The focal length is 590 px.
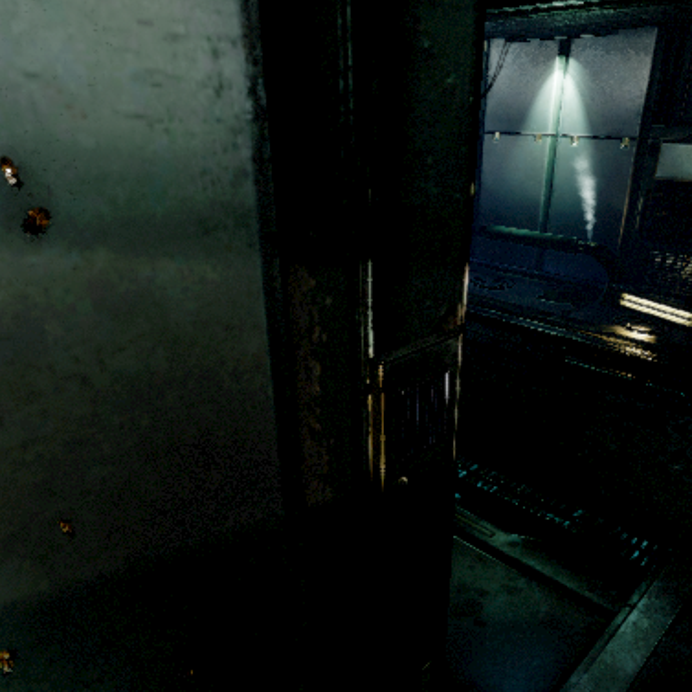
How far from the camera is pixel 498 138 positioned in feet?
41.2

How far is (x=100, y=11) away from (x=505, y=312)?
966 cm

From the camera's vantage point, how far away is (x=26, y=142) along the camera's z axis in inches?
26.0

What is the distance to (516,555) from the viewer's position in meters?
4.29

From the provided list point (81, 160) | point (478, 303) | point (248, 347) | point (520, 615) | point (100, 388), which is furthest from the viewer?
point (478, 303)

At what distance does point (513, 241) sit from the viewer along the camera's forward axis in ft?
40.2

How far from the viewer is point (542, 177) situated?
12.0m

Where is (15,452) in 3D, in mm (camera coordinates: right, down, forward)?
(-380, 129, 720)

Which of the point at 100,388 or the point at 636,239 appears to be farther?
the point at 636,239

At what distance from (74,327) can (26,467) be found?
0.58ft

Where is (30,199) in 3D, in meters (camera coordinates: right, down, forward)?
(-0.33, -0.15, 0.67)

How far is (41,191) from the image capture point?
0.68m

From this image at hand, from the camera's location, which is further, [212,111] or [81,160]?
[212,111]

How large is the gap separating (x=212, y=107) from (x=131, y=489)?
513mm

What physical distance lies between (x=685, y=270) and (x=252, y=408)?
11.4m

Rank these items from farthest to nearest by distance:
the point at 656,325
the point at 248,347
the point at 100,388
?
the point at 656,325
the point at 248,347
the point at 100,388

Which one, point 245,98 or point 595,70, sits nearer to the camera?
point 245,98

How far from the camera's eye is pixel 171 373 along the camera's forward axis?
83cm

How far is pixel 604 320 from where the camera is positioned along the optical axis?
950 cm

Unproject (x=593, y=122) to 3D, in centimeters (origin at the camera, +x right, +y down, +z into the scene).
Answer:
(467, -412, 1096)

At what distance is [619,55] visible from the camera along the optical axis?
10.4 m

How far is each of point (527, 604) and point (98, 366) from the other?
3.93 metres

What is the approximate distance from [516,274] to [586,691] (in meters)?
10.2
